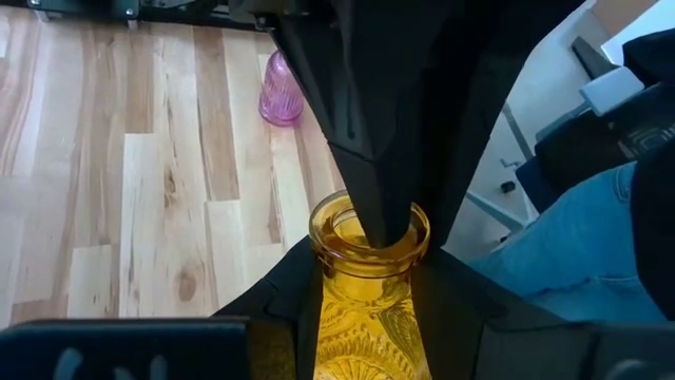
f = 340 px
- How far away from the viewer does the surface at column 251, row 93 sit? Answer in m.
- 0.520 m
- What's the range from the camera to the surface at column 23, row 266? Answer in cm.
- 33.9 cm
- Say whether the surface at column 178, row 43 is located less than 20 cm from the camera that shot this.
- No
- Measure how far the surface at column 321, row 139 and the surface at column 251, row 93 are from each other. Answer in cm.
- 12.7 cm
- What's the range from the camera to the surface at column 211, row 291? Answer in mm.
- 384 mm
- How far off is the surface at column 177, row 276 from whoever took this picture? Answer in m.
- 0.380 m
